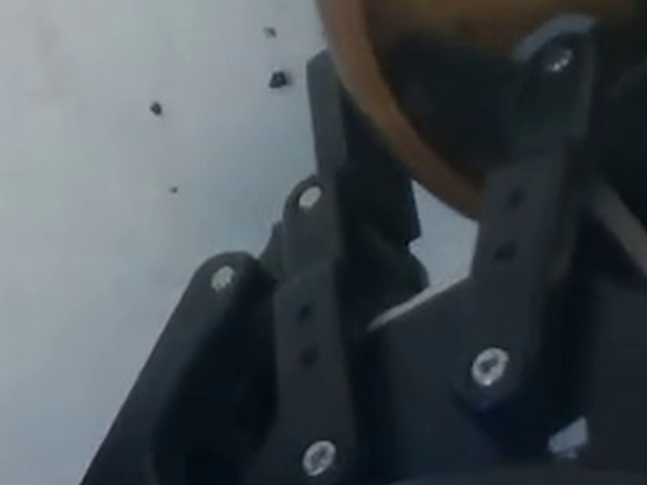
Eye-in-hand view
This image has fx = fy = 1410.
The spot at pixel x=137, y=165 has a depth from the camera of 350mm.
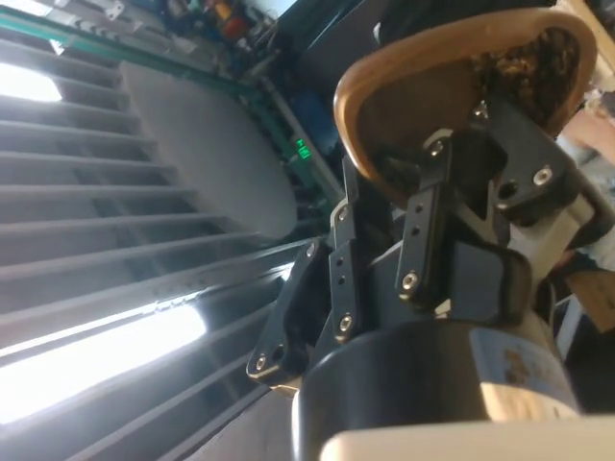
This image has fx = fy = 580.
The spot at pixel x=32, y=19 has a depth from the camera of 2821mm.
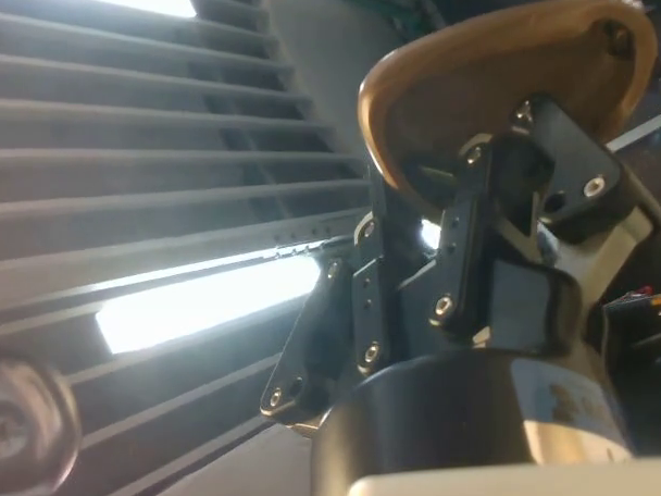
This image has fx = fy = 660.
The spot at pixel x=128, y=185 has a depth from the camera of 2401mm.
